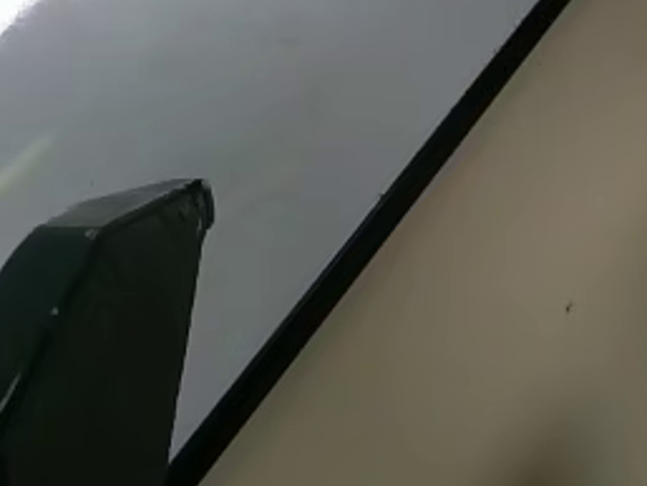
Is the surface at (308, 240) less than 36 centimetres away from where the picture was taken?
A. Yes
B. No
A
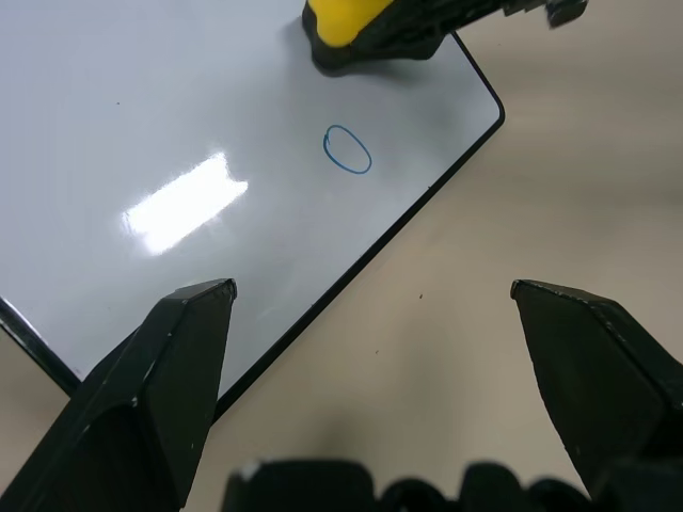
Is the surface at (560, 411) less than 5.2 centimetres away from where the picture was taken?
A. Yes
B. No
B
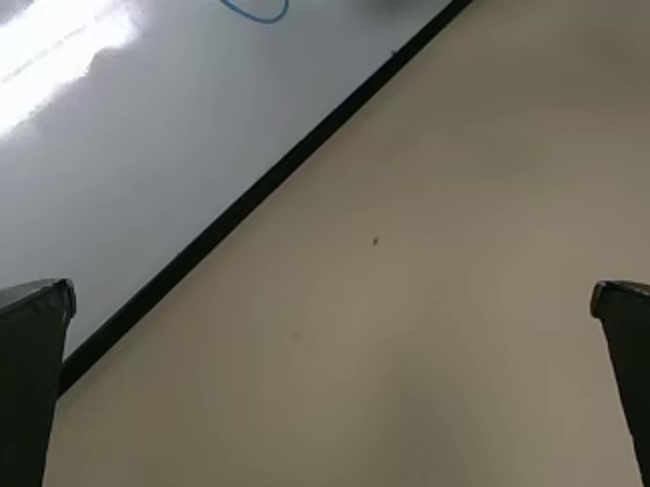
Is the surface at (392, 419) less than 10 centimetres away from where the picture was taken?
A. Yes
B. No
B
